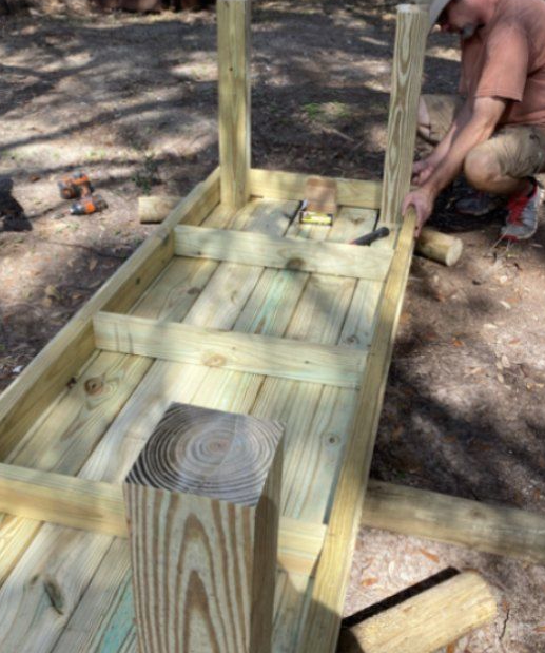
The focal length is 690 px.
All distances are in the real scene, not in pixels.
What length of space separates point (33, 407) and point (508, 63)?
326 cm

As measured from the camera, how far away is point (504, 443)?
3.28m

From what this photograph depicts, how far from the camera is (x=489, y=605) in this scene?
2382mm

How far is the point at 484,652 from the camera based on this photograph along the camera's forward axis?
2.38 meters

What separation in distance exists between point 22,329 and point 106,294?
105cm

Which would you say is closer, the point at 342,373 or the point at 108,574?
the point at 108,574

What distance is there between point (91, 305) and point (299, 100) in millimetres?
5174

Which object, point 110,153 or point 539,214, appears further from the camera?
point 110,153

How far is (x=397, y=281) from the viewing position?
3481 millimetres

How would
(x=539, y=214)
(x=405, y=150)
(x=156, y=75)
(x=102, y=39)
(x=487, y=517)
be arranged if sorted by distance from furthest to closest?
(x=102, y=39) > (x=156, y=75) > (x=539, y=214) > (x=405, y=150) > (x=487, y=517)

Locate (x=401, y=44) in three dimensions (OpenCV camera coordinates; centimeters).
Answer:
(68, -149, 376)

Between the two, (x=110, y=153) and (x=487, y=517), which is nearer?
(x=487, y=517)

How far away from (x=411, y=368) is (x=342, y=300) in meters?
0.55

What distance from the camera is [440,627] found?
230cm

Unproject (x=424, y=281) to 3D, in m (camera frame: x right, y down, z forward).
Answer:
(0.99, -0.29, 4.56)

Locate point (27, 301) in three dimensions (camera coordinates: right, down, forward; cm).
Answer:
(-154, -16, 435)

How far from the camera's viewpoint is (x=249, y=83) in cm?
426

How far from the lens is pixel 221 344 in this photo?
3.08m

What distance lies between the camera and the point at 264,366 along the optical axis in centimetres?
305

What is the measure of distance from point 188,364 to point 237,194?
180 cm

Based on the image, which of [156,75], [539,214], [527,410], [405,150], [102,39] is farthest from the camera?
[102,39]

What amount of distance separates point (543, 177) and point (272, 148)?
241 cm

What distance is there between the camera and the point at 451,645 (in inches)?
94.9
